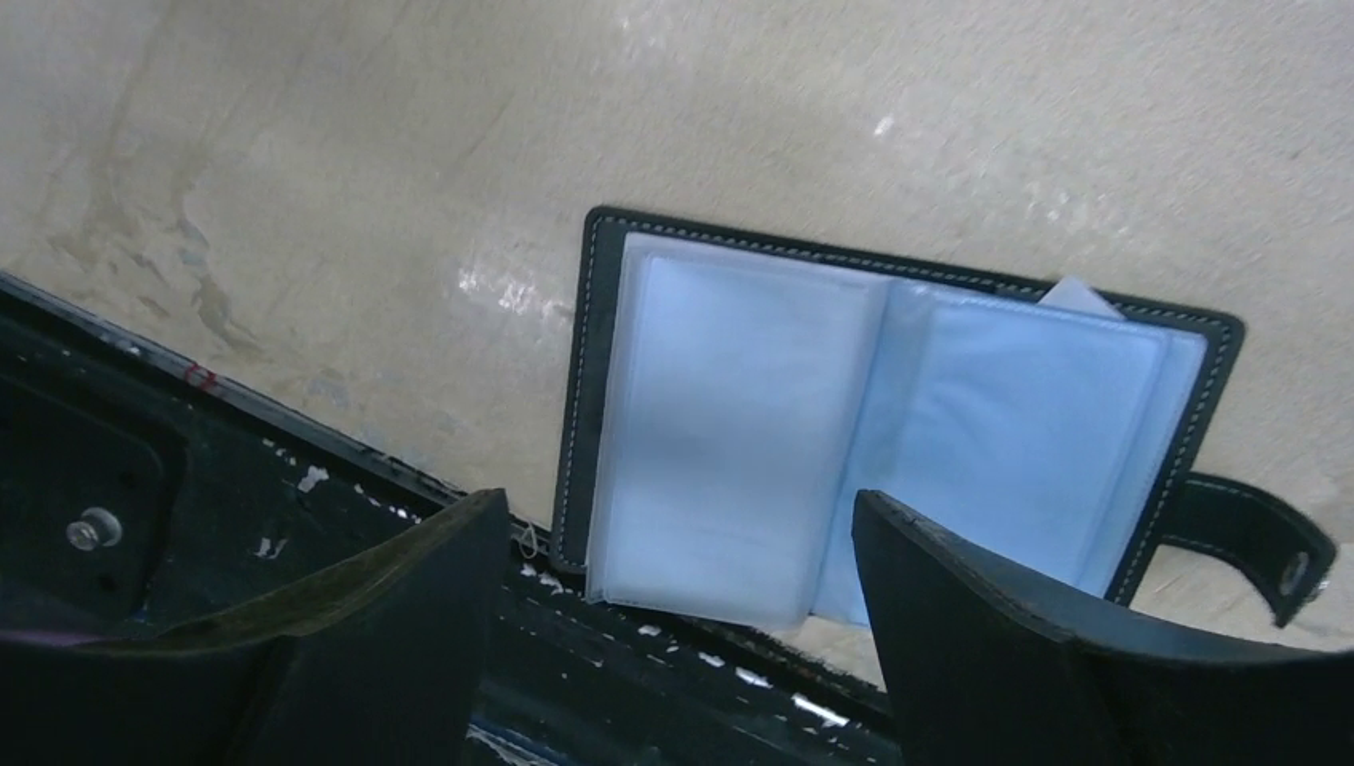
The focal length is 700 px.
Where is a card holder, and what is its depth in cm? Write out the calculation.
Location: (797, 371)
Edges: (569, 398), (1199, 504)
Span in pixels = √((1199 - 569)² + (504 - 398)²) = 639 px
Actual span ≈ 16.4 cm
Distance = focal length · actual span / span in pixels = 700 · 16.4 / 639 = 18.0 cm
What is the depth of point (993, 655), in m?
0.082
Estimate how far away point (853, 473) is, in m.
0.178
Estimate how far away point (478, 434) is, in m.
0.198
